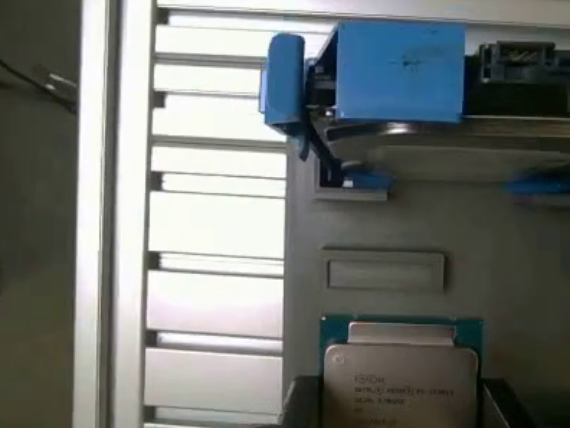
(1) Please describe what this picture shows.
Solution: A gripper's dark fingers are on either side of a computer processor at the bottom, with a grey panel and blue parts above it and slatted metal to the left.
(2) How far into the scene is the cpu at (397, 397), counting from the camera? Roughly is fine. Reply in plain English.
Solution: Along the camera's viewing axis, the cpu at (397, 397) is 14 cm out.
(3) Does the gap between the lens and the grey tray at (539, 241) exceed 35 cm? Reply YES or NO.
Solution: NO.
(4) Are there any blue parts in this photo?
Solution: Yes, there are several blue parts, mostly near the top.
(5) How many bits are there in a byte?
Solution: Eight bits
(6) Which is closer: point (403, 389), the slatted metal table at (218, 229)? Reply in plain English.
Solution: For point (403, 389) versus the slatted metal table at (218, 229), closer to the camera is point (403, 389).
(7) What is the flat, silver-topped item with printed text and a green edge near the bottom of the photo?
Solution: It is a computer processor.
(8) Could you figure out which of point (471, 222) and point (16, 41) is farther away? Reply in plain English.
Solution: Of point (471, 222) and point (16, 41), the one farther from the camera is point (16, 41).
